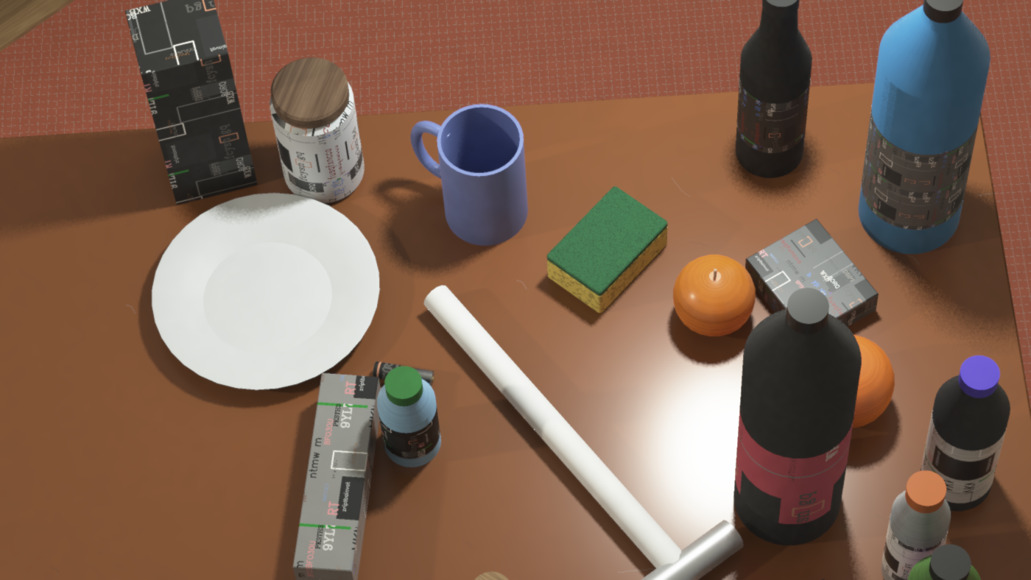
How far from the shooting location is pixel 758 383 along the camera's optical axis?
1.99m

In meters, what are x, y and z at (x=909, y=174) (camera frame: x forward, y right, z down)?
(2.214, 0.324, -0.095)

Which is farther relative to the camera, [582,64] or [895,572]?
[582,64]

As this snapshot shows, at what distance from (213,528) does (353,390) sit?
16.1 centimetres

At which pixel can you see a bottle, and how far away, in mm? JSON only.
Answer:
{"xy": [773, 93], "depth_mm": 2251}

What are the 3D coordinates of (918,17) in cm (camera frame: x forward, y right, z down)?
(209.8, 31.4, -21.3)

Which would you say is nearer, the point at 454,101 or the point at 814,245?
the point at 814,245

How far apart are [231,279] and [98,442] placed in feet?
0.61

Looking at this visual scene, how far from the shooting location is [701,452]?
2229mm

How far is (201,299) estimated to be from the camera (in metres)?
2.32

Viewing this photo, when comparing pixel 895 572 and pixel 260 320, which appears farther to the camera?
pixel 260 320

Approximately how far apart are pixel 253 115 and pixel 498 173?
53.50 inches

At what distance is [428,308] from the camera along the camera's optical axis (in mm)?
2292

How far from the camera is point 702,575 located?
7.092ft

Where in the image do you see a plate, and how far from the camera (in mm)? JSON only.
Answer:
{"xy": [265, 291], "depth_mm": 2320}

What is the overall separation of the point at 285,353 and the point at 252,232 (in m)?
0.12

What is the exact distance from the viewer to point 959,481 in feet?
7.04

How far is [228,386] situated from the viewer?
2.28 meters

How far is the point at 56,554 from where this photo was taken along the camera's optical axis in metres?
2.20
